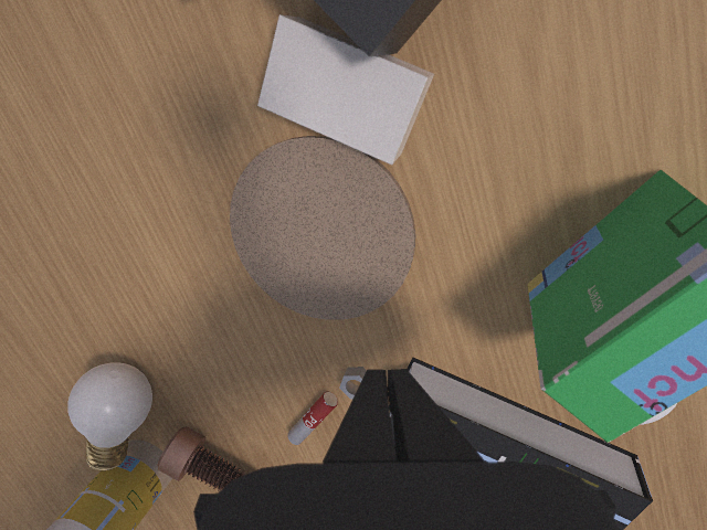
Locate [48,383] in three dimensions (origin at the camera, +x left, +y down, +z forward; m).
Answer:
(0.227, 0.088, 0.351)

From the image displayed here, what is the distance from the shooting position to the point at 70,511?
0.975ft

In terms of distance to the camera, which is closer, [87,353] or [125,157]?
[125,157]

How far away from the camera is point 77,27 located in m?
0.23

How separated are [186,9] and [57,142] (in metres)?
0.11

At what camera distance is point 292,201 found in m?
0.23

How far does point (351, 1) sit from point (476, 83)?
67mm

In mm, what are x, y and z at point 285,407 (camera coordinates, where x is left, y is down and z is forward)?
(43, 90, 296)

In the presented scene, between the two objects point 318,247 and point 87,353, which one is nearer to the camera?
point 318,247

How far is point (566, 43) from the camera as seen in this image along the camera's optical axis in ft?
0.58

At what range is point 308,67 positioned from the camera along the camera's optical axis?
183mm

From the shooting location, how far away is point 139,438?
13.75 inches

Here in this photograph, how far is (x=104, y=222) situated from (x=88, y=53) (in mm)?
90

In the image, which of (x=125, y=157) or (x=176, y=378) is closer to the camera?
(x=125, y=157)

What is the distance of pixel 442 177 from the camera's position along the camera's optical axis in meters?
0.21

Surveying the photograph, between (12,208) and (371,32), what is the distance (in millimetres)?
256

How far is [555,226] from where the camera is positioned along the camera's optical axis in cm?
20.6
